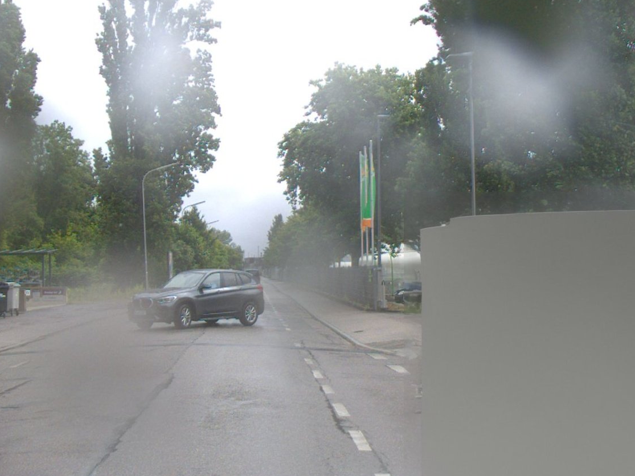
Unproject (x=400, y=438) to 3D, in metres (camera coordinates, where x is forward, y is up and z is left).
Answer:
(8.09, -1.68, -0.73)

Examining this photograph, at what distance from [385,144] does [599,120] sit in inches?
965

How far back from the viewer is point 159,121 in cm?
7922

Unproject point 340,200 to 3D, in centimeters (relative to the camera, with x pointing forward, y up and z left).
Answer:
(4866, 190, -120)

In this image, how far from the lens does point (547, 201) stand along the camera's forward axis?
2328 centimetres

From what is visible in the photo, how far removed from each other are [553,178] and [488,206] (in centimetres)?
1204

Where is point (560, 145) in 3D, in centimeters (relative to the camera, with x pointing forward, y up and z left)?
(2279, 215, -596)

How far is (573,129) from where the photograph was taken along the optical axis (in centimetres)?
2286

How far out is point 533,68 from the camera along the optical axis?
75.2ft

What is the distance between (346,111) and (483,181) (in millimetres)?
13086

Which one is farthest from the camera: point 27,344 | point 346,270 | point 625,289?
point 346,270

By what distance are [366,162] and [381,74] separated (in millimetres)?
6633

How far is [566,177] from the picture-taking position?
74.6ft

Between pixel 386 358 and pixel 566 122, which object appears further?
pixel 566 122

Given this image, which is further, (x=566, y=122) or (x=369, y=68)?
(x=369, y=68)

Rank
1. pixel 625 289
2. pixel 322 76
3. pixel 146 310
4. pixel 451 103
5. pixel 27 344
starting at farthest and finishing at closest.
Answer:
pixel 322 76, pixel 451 103, pixel 146 310, pixel 625 289, pixel 27 344

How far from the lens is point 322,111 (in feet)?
161

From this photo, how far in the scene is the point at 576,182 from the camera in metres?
24.2

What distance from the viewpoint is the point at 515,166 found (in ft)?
76.1

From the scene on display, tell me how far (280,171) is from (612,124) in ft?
91.4

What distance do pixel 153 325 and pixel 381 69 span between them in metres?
29.3

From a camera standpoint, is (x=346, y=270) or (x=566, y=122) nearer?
(x=566, y=122)

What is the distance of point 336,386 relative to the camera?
38.9 ft
